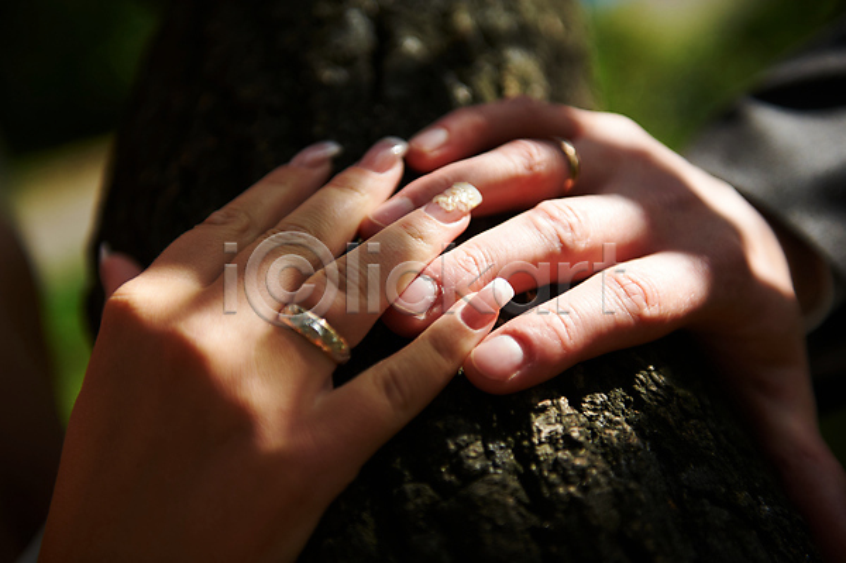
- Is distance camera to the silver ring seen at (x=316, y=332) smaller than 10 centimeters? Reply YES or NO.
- NO
